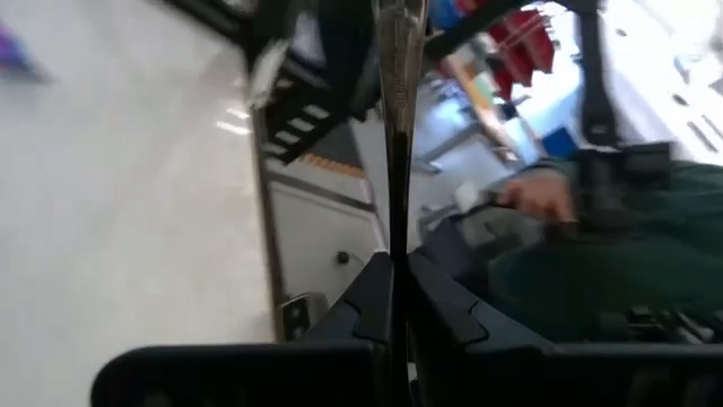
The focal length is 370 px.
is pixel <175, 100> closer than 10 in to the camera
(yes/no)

no

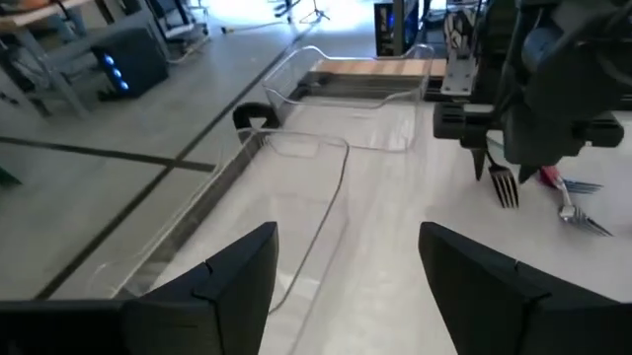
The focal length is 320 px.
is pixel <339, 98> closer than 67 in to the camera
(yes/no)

yes

